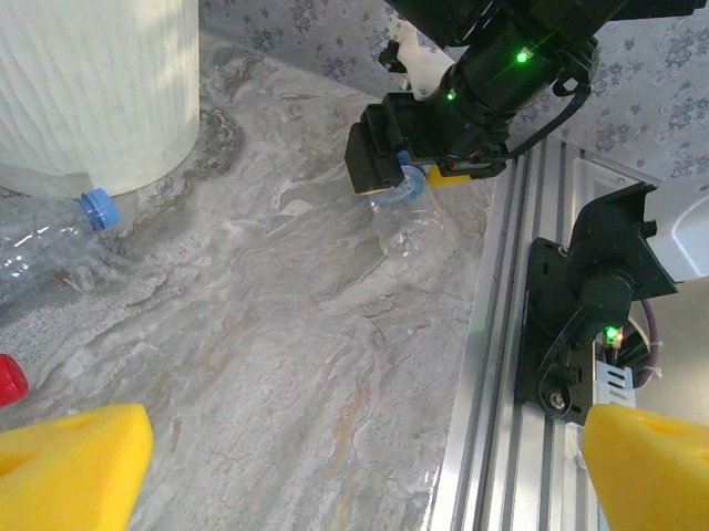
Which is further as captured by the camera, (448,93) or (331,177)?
(331,177)

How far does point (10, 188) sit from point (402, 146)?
349 mm

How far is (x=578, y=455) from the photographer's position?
0.367m

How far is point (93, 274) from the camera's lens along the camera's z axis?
0.361 metres

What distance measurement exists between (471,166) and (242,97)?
0.315 metres

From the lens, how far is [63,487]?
2.72 inches

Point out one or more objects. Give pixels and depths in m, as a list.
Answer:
- aluminium rail [499, 366]: 0.400 m
- blue-capped bottle [44, 237]: 0.359 m

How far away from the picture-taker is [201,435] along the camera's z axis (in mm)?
312

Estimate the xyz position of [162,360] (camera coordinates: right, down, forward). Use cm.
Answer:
(-15.3, 7.3, 33.5)

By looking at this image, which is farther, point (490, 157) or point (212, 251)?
point (212, 251)

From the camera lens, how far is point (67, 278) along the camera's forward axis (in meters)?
0.354

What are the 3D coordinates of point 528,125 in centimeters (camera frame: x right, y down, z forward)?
(24.5, -20.4, 62.7)

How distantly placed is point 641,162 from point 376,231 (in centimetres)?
42.9

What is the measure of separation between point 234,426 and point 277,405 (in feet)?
0.114

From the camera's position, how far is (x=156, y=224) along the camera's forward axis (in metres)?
0.401

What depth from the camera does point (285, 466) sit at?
0.313 meters

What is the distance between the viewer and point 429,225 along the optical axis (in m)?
0.477

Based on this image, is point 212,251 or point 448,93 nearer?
point 448,93
